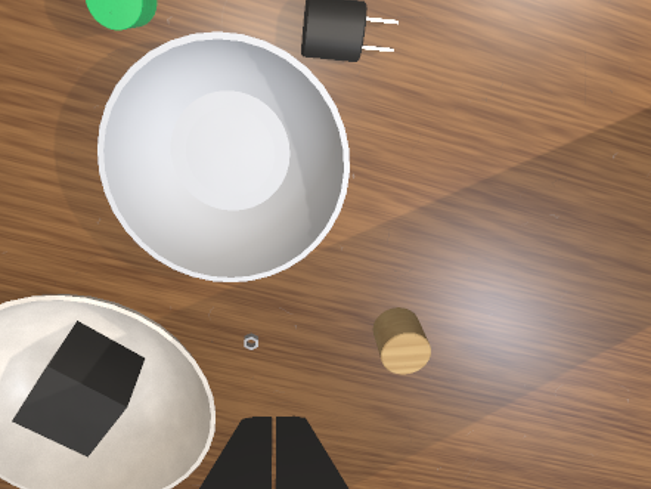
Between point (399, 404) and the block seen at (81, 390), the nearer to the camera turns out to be the block seen at (81, 390).
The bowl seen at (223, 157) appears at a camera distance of 30.6 cm.
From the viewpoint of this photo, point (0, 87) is 28.5 cm away.
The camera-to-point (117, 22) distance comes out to 24.8 cm.
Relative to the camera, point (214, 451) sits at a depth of 39.8 cm.
